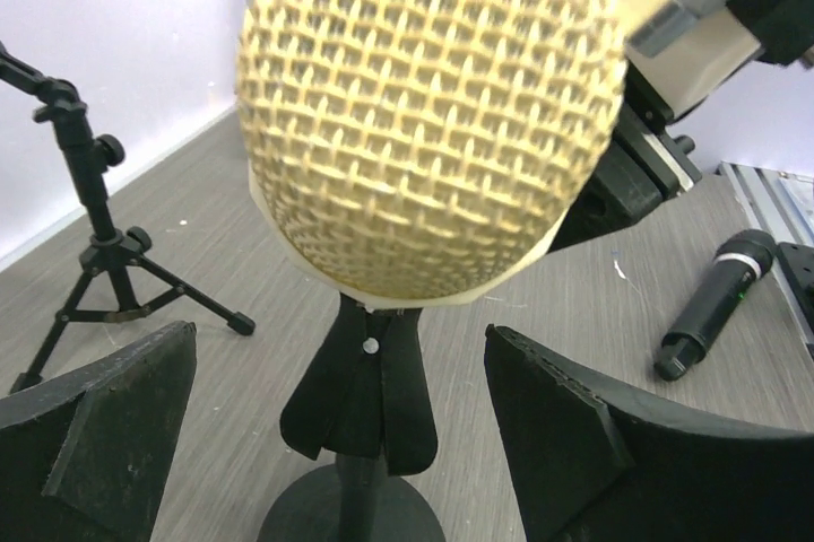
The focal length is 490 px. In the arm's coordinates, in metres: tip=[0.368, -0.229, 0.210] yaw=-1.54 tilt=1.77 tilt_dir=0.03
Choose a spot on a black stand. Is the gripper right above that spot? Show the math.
Black stand: at (356, 412)
Going straight down, the gripper lands: below the picture
Gap right in the picture ≈ 0.005 m
Gap up in the picture ≈ -0.019 m (measured parallel to the ground, though from here the point appears above the landing spot)
Picture right, in the arm's axes = (cos(yaw), sin(yaw)) = (cos(-1.54), sin(-1.54)) = (0.031, -1.000)
Picture up, in the arm's axes = (-sin(yaw), cos(yaw)) = (1.000, 0.031)
Move = gap right × picture right + gap up × picture up = 0.005 × (0.031, -1.000) + (-0.019) × (1.000, 0.031) = (-0.019, -0.006) m
Goal = tip + move = (0.368, -0.229) + (-0.019, -0.006) = (0.349, -0.235) m
Length of the move = √((-0.019)² + (-0.006)²) = 0.01992 m
Lined up (within 0.02 m)? 0.01992 < 0.02, so yes
